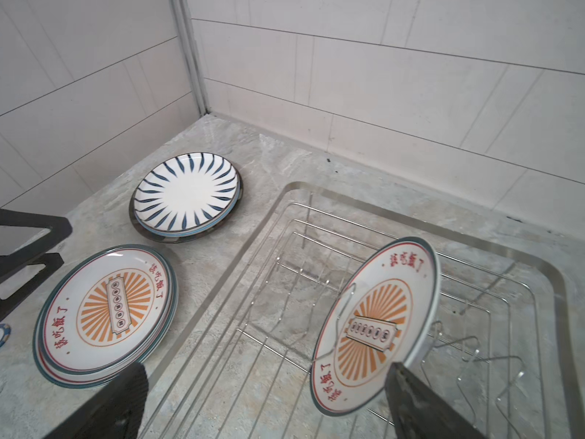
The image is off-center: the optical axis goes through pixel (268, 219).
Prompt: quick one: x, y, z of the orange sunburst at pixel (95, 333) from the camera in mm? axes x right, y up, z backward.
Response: (-241, -135, -358)

